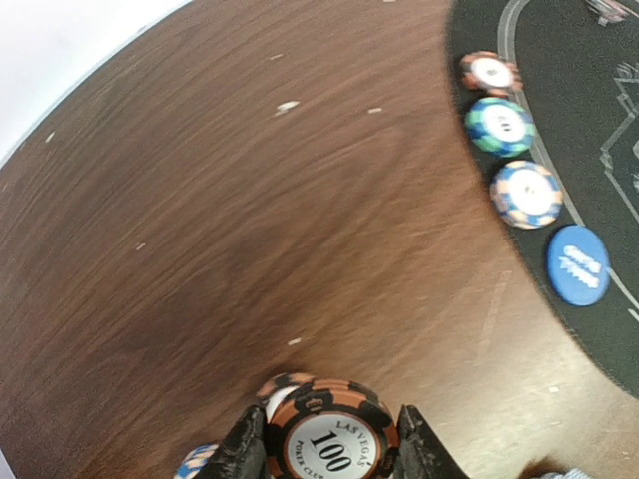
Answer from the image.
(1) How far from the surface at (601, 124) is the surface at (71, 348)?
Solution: Going straight from the surface at (71, 348) to the surface at (601, 124) covers 0.415 m.
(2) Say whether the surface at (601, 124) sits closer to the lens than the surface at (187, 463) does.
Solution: no
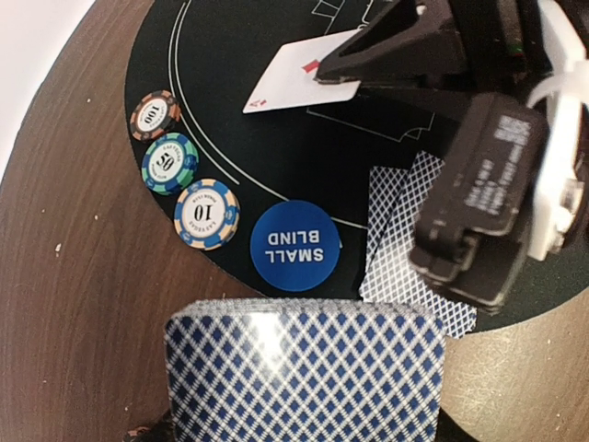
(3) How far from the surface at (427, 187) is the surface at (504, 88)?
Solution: Going straight from the surface at (504, 88) to the surface at (427, 187) covers 0.074 m.
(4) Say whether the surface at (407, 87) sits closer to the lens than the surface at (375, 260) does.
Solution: yes
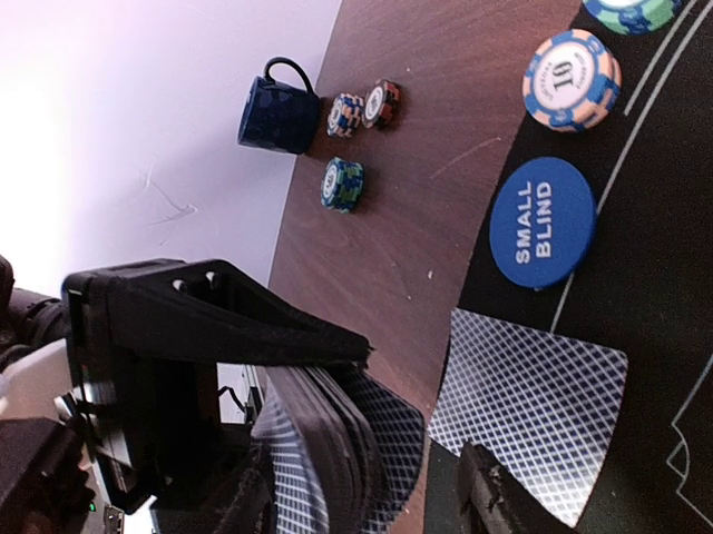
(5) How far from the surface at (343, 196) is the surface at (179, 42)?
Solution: Going straight from the surface at (179, 42) to the surface at (343, 196) covers 0.400 m.
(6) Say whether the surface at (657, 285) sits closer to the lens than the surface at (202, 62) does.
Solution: yes
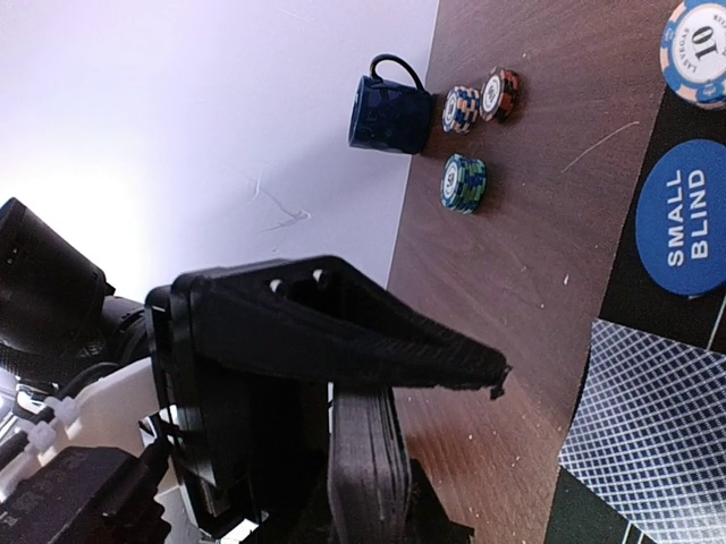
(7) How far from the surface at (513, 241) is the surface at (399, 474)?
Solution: Going straight from the surface at (399, 474) to the surface at (513, 241) covers 0.170 m.
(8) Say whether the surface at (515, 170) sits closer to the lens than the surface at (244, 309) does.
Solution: no
